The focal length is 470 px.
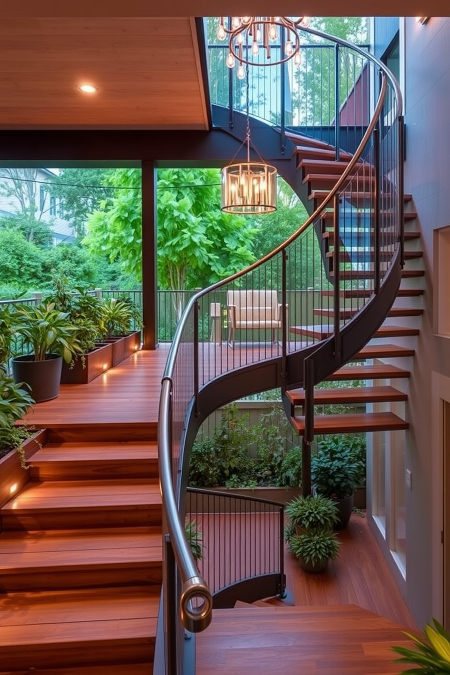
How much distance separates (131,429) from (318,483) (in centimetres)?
469

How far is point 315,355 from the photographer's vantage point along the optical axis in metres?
3.88

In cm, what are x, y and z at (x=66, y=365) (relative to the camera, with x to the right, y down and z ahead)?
(-162, 28, 479)

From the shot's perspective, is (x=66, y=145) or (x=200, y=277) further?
(x=200, y=277)

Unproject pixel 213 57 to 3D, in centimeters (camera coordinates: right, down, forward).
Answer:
(-15, -372, 624)

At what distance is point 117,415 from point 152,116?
3.71m

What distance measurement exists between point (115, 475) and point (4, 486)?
25.4 inches

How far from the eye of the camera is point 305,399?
3.73m

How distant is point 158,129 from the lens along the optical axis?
19.6 feet

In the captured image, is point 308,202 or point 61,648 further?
point 308,202

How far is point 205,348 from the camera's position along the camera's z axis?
678 centimetres

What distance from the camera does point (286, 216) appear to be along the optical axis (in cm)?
1380

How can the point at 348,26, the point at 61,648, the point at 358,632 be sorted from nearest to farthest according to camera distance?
the point at 61,648 < the point at 358,632 < the point at 348,26

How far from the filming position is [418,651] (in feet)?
10.1

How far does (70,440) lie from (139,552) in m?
1.12

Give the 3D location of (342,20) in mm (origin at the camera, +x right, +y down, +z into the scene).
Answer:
(2502, -6760, 10016)

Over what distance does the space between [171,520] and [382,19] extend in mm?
7236

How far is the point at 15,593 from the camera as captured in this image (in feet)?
7.84

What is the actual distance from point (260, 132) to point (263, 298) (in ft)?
8.30

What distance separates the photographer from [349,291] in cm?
396

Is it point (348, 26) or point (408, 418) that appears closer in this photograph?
point (408, 418)

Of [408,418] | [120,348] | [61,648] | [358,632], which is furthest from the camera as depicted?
[120,348]

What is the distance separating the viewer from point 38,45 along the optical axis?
3777 millimetres
